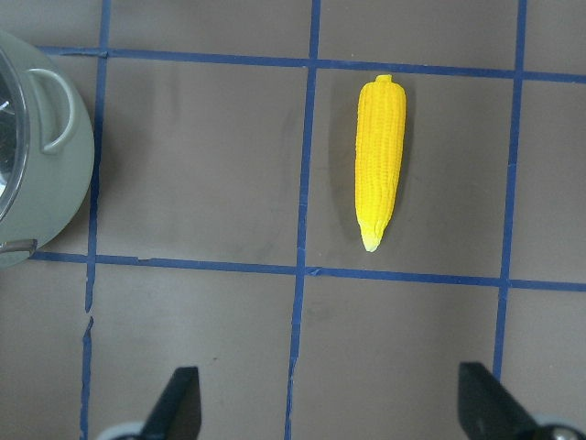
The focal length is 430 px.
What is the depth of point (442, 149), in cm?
48.9
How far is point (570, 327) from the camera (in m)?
0.494
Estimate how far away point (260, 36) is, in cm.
48.6
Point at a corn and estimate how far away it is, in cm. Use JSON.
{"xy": [383, 101], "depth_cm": 44.5}
